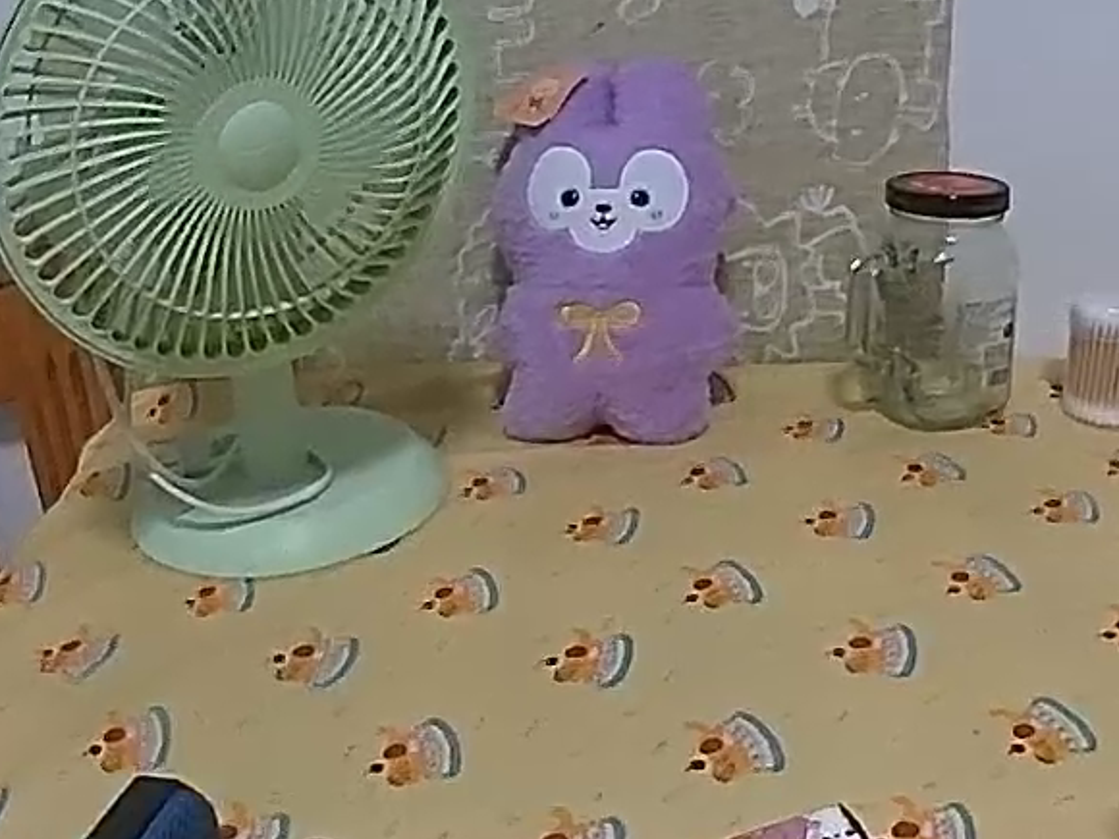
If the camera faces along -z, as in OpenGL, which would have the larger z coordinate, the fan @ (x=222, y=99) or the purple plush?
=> the fan
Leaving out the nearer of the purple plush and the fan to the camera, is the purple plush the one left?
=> yes
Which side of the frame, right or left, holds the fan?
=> left
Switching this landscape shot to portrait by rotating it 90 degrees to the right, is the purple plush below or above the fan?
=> below
